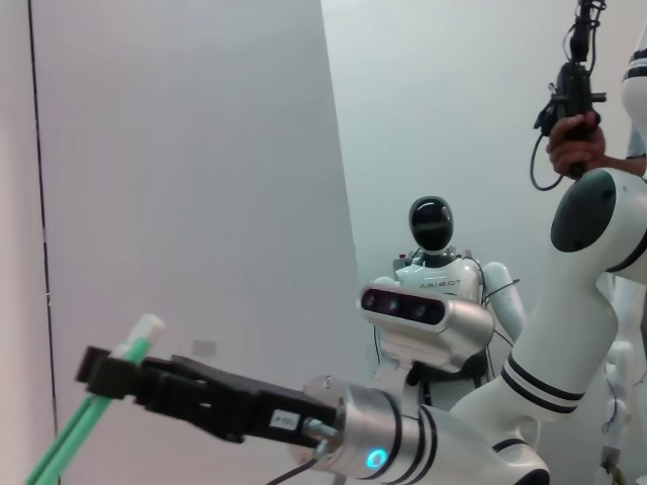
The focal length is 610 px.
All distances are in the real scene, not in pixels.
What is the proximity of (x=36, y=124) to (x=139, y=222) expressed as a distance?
202 millimetres

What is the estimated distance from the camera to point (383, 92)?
2.840 meters

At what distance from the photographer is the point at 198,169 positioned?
0.807 meters

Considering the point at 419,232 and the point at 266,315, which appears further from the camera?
the point at 419,232

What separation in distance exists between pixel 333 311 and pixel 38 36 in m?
0.554

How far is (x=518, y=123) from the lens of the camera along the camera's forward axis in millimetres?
2761

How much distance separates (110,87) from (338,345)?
1.505 feet

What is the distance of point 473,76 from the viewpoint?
2.800 meters

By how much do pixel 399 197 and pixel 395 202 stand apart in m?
0.029

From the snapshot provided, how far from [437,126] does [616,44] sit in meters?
0.831

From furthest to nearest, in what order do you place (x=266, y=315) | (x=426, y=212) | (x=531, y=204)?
(x=531, y=204)
(x=426, y=212)
(x=266, y=315)

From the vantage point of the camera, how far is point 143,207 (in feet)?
2.658

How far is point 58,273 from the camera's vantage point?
0.813m

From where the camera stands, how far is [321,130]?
792 millimetres

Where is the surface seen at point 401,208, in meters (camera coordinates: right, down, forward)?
(0.384, -0.166, 2.771)

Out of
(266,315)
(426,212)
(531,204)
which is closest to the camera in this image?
(266,315)

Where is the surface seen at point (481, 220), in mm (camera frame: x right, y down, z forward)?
(734, -110, 2745)

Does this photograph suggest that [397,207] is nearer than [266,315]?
No

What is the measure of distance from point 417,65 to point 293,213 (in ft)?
7.376

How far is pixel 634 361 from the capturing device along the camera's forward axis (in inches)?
90.48

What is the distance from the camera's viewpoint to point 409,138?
2.803 metres

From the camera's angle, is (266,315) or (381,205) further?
(381,205)

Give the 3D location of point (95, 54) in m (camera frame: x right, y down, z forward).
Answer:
(-0.300, -0.260, 0.842)
